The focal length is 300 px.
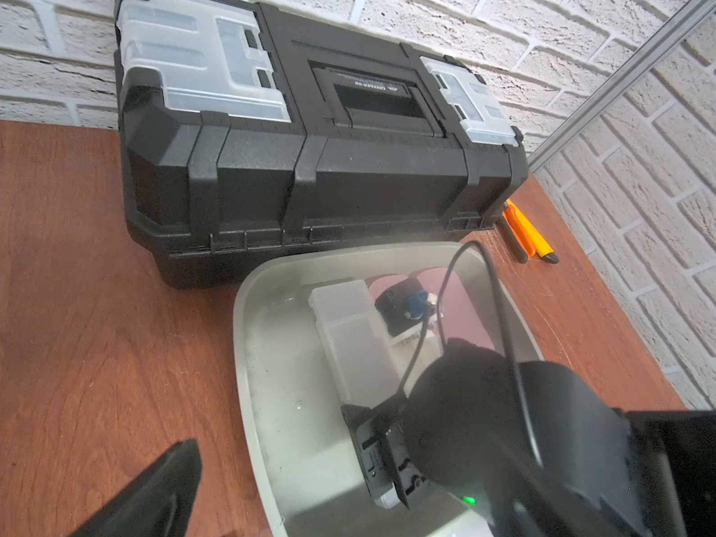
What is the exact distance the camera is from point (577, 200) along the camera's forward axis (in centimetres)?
73.8

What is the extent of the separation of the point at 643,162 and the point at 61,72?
3.093ft

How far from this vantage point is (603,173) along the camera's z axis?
2.277 feet

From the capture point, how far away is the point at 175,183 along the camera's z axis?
19.3 centimetres

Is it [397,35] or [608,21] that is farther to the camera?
[608,21]

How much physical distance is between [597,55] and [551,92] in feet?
0.261

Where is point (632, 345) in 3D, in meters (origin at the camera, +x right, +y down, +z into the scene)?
(0.518, 0.137, 0.597)

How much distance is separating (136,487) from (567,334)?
62.3 cm

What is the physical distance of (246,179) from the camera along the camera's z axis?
0.212 m

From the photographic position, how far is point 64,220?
29.8cm

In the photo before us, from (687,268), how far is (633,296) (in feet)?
0.318

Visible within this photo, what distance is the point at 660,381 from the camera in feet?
1.894

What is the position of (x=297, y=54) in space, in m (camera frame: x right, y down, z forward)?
(-0.054, -0.173, 0.265)

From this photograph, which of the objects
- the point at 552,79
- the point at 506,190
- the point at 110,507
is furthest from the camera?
the point at 552,79

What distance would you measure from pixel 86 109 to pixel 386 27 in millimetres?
384

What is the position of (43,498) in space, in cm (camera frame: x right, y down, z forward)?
(-22.9, 15.7, 20.4)

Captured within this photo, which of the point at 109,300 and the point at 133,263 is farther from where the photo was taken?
the point at 133,263

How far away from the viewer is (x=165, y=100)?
18.5 centimetres

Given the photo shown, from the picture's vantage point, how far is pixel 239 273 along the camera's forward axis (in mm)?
303

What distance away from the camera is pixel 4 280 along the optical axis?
0.255 m

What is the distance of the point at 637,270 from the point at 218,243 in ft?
2.654

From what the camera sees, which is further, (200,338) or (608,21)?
(608,21)

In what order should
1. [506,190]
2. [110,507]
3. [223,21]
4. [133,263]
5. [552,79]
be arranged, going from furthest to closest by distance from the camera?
[552,79] → [506,190] → [133,263] → [223,21] → [110,507]
